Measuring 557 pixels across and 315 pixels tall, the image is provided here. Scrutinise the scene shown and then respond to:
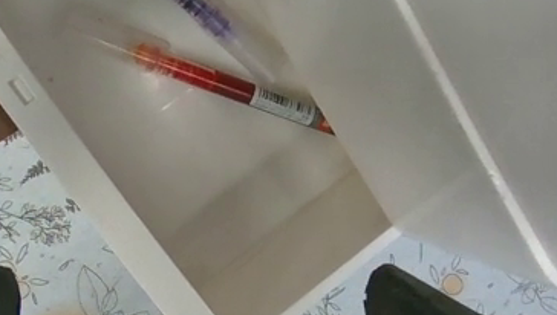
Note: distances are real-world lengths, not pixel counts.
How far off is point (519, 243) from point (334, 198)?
12.4 centimetres

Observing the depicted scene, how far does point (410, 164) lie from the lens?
0.693ft

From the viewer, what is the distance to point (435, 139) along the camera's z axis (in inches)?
7.49

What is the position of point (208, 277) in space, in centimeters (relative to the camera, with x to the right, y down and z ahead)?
(-3.3, 5.5, 30.0)

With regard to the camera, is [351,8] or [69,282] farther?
[69,282]

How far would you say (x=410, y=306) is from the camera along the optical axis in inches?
4.80

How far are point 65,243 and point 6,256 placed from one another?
25 mm

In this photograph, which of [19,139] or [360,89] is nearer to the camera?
[360,89]

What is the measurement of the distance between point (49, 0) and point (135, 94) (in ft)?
0.173

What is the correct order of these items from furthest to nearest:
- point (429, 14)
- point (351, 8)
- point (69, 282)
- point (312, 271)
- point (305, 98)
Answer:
1. point (305, 98)
2. point (69, 282)
3. point (312, 271)
4. point (351, 8)
5. point (429, 14)

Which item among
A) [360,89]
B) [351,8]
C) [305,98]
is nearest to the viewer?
[351,8]

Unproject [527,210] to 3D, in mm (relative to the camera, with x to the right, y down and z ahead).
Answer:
(62, 14, 176)

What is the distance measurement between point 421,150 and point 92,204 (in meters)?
0.104

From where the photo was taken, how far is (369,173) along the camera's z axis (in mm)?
240

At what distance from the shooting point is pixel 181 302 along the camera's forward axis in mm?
224

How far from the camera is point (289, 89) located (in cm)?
30.3

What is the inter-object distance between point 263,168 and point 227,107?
0.109ft

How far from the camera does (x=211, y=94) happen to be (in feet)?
0.981

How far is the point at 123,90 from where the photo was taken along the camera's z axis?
0.935ft

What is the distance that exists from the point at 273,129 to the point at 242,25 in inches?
1.94

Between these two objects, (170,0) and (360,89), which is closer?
(360,89)

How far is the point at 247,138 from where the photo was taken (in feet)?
1.006

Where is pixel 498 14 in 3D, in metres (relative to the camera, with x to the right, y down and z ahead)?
(0.043, -0.028, 0.141)
